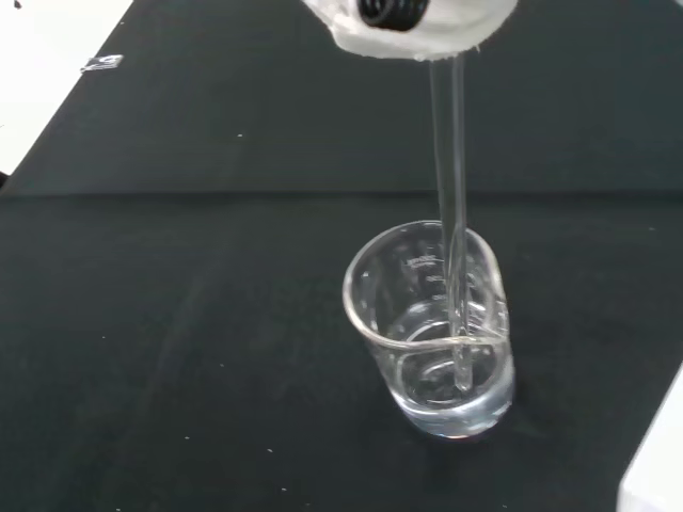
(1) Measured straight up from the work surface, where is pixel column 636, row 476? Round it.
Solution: It's 9 cm up.
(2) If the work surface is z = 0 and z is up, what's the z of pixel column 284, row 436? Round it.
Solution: It's 0 cm up.
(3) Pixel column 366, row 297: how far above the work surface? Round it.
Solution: It's 8 cm up.
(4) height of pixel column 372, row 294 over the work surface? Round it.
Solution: It's 8 cm up.
